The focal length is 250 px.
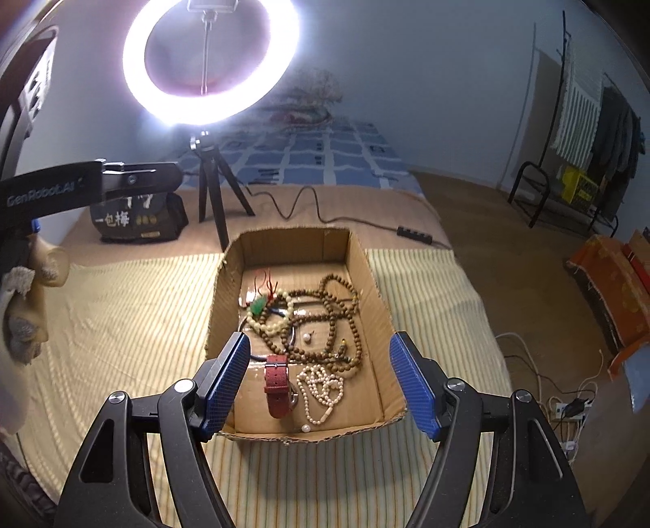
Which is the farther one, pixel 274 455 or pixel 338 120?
pixel 338 120

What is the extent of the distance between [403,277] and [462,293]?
102mm

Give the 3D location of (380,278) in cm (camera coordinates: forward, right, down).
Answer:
(36.5, 9.0, 1.3)

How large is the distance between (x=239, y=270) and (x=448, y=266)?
0.340m

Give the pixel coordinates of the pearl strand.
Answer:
[320,385]

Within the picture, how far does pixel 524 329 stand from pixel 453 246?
0.492 meters

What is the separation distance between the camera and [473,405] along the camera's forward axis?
60mm

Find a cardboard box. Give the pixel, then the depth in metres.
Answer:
(371,305), 0.286 metres

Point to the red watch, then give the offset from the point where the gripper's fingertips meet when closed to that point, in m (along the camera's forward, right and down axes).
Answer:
(277,384), offset (0.063, -0.036, 0.059)

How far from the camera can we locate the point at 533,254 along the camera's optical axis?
1002 mm

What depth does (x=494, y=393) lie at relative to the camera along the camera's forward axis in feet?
0.772

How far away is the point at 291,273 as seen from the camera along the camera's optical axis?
364 mm

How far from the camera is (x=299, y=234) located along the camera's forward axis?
0.353 meters

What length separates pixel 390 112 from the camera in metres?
1.349

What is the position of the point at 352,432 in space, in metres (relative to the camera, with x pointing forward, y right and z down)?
(0.164, 0.025, 0.126)

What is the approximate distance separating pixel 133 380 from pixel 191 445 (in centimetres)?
28.5

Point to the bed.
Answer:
[121, 325]

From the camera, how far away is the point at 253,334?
0.958ft

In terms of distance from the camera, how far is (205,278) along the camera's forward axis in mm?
357

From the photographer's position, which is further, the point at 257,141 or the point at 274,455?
the point at 257,141
